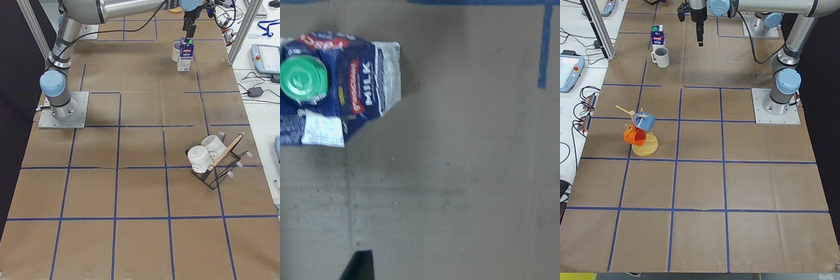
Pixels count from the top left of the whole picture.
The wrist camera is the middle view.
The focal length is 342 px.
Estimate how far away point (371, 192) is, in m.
0.464
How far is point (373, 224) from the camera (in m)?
0.477
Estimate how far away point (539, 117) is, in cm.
43.4
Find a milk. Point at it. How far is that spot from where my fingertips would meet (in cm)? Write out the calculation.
Where the fingertips would meet: at (475, 258), depth ≈ 16.0 cm
Milk: at (322, 101), depth ≈ 24.1 cm
Ahead = object depth - fingertip depth = 24.1 - 16.0 = 8.1 cm
Right of the fingertips ≈ -10.2 cm
Down from the fingertips ≈ -8.1 cm
Distance = √(ahead² + right² + down²) = √(8.1² + (-10.2)² + (-8.1)²) = 15.3 cm
